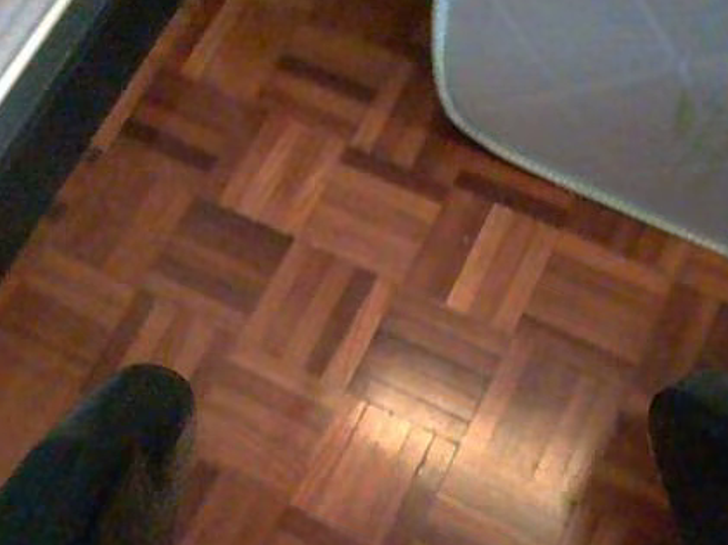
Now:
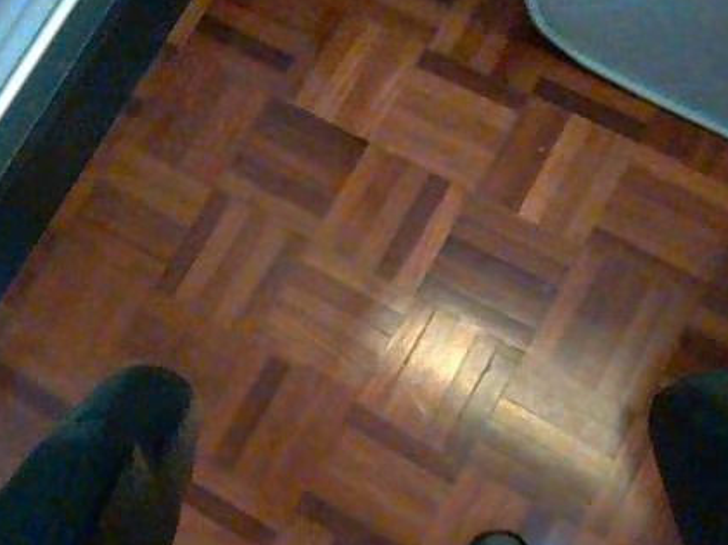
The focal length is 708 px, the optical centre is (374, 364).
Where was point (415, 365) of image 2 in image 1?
[349, 463]
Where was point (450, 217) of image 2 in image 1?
[379, 309]
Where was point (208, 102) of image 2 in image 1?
[132, 204]
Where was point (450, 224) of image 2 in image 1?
[379, 316]
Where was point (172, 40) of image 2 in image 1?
[95, 144]
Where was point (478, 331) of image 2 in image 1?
[411, 424]
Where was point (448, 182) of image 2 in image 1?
[375, 275]
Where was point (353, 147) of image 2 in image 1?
[279, 244]
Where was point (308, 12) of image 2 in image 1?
[231, 114]
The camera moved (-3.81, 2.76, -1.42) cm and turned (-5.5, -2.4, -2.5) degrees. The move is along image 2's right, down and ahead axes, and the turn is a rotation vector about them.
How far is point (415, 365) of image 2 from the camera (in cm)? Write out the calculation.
In image 1: (349, 463)
Lens distortion: small
Corrected for the turn = (349, 463) rotated by (5.5, 2.4, 2.5) degrees = (376, 394)
Disparity in x = 376 - 415 = -39 px
Pixels from centre = 376 - 374 = 2 px
Depth = (focal length · move right - pixels from centre · move ahead) / disparity = (708 · (-3.81) - 2 · (-1.42)) / (-39) = (-2697.48 - (-2.84)) / (-39) = -2694.64 / (-39) = 69.1 cm
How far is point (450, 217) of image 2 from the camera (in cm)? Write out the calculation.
In image 1: (379, 309)
Lens distortion: small
Corrected for the turn = (379, 309) rotated by (5.5, 2.4, 2.5) degrees = (413, 241)
Disparity in x = 413 - 450 = -37 px
Pixels from centre = 413 - 374 = 39 px
Depth = (focal length · move right - pixels from centre · move ahead) / disparity = (708 · (-3.81) - 39 · (-1.42)) / (-37) = (-2697.48 - (-55.38)) / (-37) = -2642.1 / (-37) = 71.4 cm
